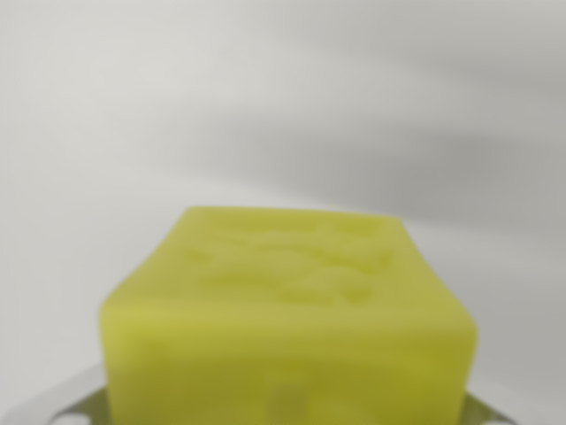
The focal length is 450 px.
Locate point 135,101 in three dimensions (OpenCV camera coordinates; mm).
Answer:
(-93, -68, 272)

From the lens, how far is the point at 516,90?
26.7cm

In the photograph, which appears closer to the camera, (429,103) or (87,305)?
(429,103)

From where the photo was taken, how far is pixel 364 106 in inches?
10.69

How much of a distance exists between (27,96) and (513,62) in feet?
0.948

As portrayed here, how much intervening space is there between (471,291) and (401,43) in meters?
0.169

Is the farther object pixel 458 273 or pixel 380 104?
pixel 458 273

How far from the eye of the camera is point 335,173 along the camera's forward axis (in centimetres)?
28.4

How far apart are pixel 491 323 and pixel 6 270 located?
0.334m

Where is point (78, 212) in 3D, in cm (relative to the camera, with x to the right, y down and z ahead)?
(-13.8, -0.1, 29.4)

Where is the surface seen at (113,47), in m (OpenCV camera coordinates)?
(-0.103, -0.097, 0.264)

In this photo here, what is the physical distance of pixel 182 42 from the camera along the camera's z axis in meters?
0.262

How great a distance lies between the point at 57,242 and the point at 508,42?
1.005ft

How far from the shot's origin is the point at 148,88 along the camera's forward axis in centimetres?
27.0

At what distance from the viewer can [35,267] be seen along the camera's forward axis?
0.305 m

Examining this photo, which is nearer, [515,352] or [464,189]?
[464,189]

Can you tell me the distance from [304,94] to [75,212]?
0.545ft

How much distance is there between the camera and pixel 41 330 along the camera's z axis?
1.048ft

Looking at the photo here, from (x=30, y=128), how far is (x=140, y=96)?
72 mm

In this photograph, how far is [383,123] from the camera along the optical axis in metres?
0.274

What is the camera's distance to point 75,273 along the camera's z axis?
30.6cm
